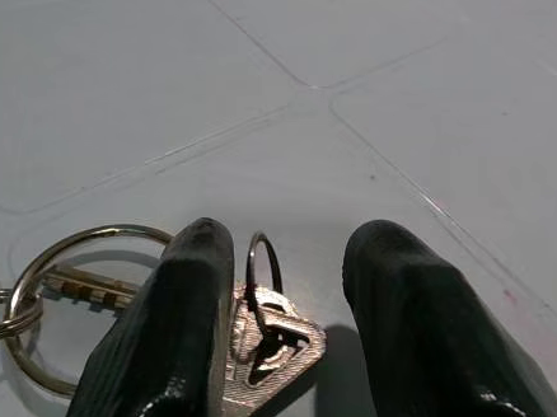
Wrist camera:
Q1. camera to the surface at (312, 406) distance pls
a) 9.7 cm
b) 19.8 cm
c) 81.7 cm
d) 40.2 cm
A1. a

Q2. camera to the surface at (319, 220) distance pls
a) 13.3 cm
b) 4.7 cm
c) 9.4 cm
d) 6.6 cm
A2. a

Q3. camera to the surface at (427, 319) distance pls
a) 32.6 cm
b) 15.0 cm
c) 7.0 cm
A3. c

Q4. camera to the surface at (160, 19) distance pls
a) 20.3 cm
b) 6.9 cm
c) 11.9 cm
A4. a

Q5. camera to the surface at (103, 157) distance pls
a) 40.7 cm
b) 14.0 cm
c) 69.2 cm
d) 23.9 cm
A5. b

Q6. camera to the surface at (308, 364) distance pls
a) 10.3 cm
b) 15.2 cm
c) 22.5 cm
A6. a

Q7. What's the depth of the surface at (228, 294) in this frame?
a) 9.6 cm
b) 6.6 cm
A7. a

Q8. Estimate the real-world distance between the surface at (228, 294) and the surface at (103, 157).
a) 18.8 cm
b) 6.7 cm
c) 31.6 cm
d) 11.2 cm
A8. b

